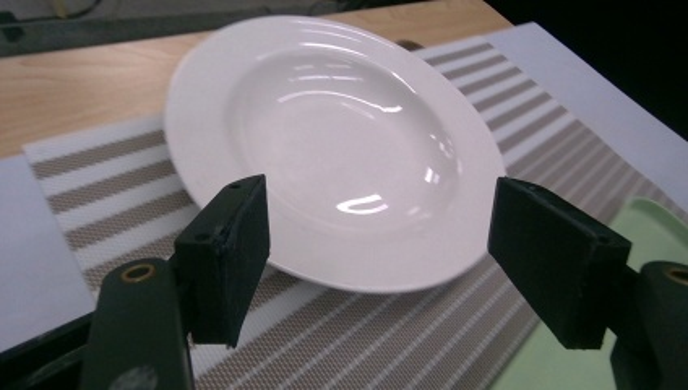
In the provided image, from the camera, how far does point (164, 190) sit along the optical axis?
194 millimetres

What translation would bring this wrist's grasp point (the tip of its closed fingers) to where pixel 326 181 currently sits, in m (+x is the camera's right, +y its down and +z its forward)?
(-0.021, -0.011, 0.111)

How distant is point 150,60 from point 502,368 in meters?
0.320

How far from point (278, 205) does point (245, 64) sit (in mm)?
100

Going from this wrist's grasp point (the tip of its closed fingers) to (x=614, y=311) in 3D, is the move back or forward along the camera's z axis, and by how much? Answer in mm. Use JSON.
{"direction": "back", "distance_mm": 42}

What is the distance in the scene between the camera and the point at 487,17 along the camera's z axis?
0.520 metres

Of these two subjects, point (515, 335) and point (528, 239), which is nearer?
point (528, 239)

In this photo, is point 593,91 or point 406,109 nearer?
point 406,109

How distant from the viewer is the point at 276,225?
17.2 cm

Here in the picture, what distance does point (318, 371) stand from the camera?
168mm

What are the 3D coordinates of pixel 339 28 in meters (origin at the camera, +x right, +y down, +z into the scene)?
(-0.003, -0.128, 0.269)

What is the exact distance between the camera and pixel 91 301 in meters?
0.155

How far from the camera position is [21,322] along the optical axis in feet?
0.473

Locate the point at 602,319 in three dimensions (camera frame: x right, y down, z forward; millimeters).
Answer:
(53, 26, 72)

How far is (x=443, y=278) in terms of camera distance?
0.572 ft

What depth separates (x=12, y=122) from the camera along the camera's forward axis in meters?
0.210

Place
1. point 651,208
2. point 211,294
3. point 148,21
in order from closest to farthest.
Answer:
point 211,294 < point 651,208 < point 148,21

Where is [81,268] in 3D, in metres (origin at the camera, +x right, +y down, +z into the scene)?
(-0.121, 0.034, 0.161)

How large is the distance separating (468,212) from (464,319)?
0.064 metres

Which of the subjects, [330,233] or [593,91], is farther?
[593,91]

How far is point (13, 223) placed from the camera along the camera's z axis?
163mm

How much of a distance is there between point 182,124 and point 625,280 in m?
0.186

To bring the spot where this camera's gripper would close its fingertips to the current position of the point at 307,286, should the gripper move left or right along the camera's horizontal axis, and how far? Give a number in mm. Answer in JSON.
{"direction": "left", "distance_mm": 30}

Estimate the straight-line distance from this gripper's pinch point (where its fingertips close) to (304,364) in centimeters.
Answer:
10.1

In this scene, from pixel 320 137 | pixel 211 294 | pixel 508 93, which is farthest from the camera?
pixel 508 93

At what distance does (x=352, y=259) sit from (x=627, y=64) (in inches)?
25.26

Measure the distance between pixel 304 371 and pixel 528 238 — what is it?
0.411 feet
